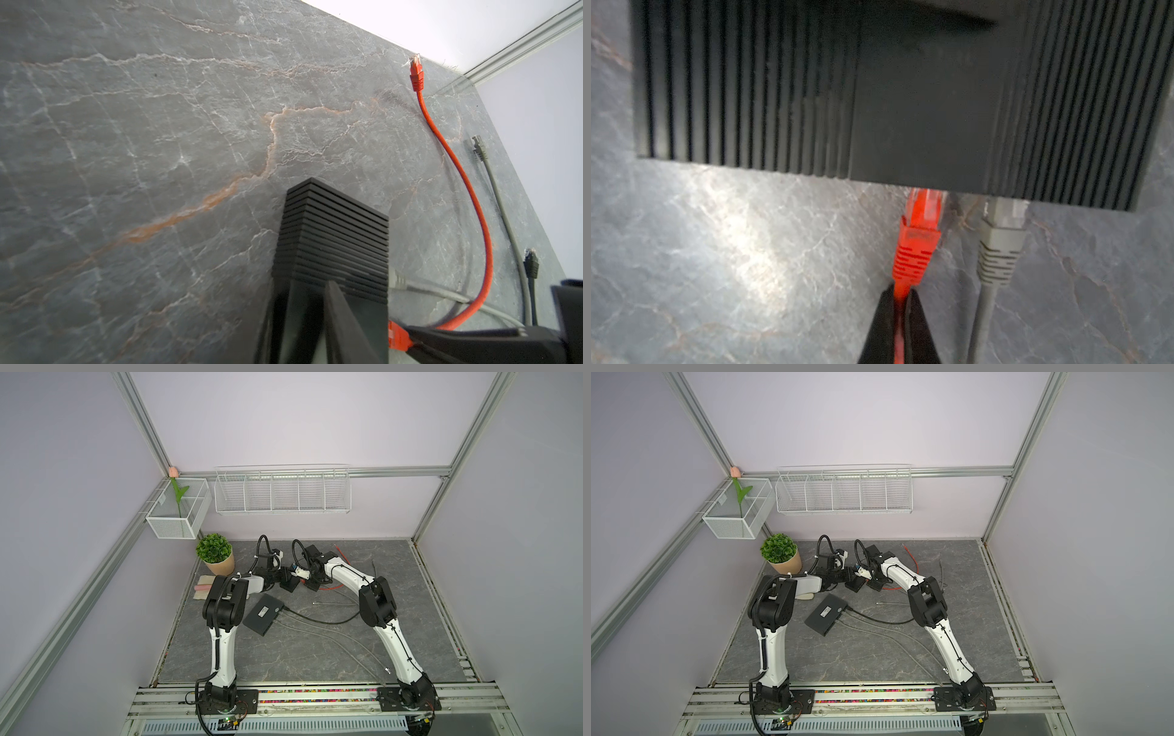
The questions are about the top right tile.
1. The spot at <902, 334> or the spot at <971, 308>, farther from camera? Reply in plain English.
It's the spot at <971, 308>.
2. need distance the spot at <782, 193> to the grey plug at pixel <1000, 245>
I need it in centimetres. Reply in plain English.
I get 8.2cm.
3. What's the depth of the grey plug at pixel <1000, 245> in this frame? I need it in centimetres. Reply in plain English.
Estimated at 7.8cm.
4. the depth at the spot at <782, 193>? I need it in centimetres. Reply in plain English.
Maybe 8.8cm.
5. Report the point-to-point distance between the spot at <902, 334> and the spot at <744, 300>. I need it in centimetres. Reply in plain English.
Looks like 6.5cm.
